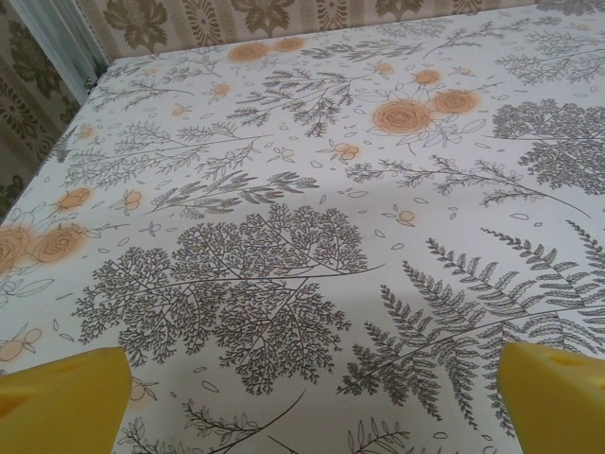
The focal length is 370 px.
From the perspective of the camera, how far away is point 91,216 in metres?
0.240

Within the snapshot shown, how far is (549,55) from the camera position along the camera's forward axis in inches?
11.35

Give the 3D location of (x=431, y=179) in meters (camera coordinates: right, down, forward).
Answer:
(0.075, -0.029, 0.220)

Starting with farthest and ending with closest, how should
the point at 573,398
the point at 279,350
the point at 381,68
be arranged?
the point at 381,68
the point at 279,350
the point at 573,398

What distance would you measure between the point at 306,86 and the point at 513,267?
213 millimetres

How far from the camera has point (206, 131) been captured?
0.927 feet

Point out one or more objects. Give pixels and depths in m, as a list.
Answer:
- flowered tablecloth [312,189]: 0.228 m

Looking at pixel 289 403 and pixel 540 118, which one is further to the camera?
pixel 540 118

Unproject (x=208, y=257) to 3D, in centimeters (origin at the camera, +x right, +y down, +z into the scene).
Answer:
(-5.4, 1.7, 20.5)

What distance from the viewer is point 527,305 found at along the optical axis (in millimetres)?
164

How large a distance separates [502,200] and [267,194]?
0.449ft

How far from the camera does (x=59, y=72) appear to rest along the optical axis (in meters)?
0.405

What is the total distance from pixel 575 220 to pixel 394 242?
0.094 m

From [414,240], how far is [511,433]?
9.3 centimetres

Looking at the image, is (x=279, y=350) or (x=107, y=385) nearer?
(x=107, y=385)

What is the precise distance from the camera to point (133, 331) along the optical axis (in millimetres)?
182

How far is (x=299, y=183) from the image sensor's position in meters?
0.234

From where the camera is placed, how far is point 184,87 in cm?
33.2
